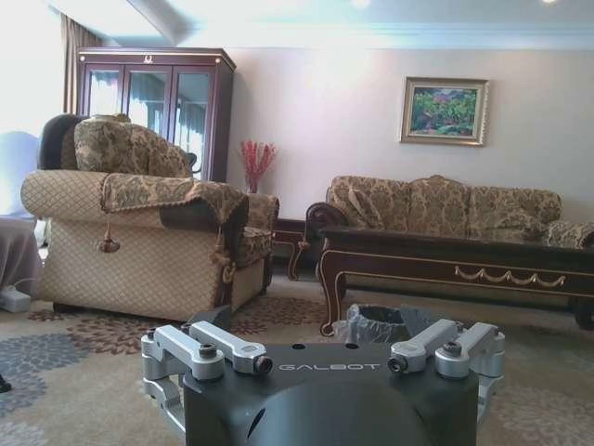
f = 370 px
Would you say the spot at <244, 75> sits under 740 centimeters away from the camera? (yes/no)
Yes.
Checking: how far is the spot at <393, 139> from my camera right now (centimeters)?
350.9 centimeters.
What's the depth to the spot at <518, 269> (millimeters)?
1516 millimeters.
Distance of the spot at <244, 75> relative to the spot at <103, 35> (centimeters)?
154.0 centimeters.
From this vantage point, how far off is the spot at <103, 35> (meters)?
3.757 meters.
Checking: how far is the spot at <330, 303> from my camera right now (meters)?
1.647 meters.
